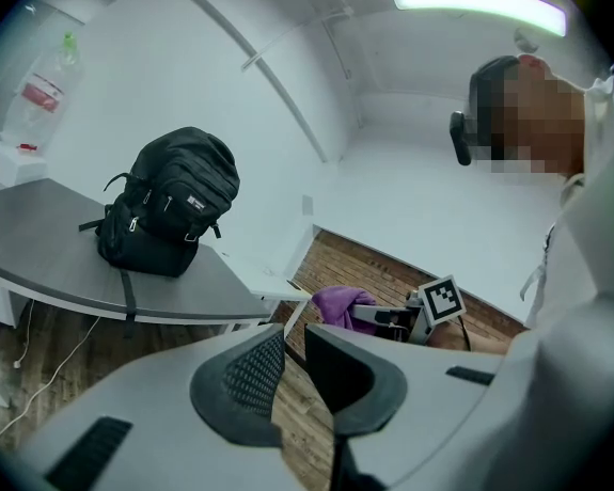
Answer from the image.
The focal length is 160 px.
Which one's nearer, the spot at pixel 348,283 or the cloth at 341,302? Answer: cloth at 341,302
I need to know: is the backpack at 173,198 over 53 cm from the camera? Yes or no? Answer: No.
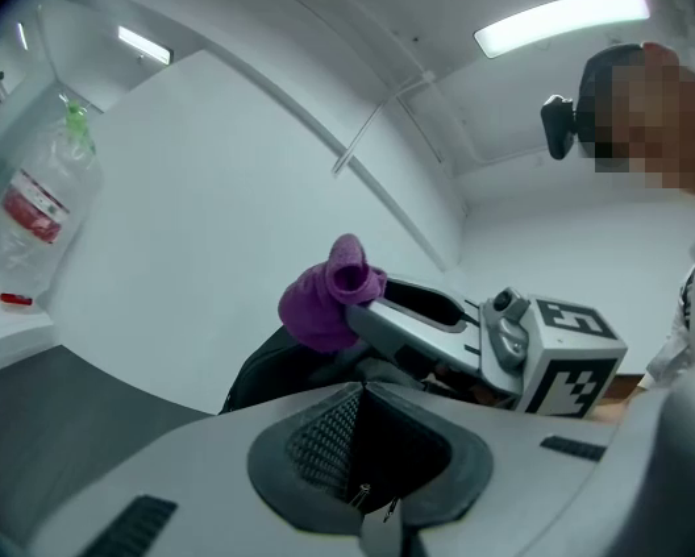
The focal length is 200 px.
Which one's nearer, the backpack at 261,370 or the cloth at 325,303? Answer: cloth
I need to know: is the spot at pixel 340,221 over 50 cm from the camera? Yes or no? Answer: Yes.
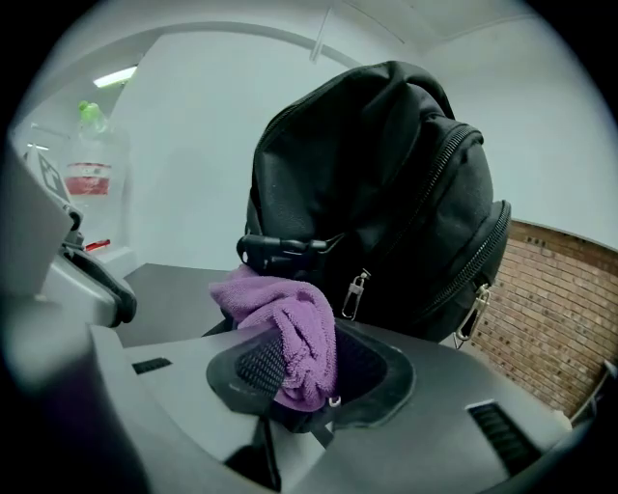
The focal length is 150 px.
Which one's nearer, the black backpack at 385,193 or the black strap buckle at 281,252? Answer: black backpack
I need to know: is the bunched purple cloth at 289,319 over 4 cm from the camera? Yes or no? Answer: Yes.
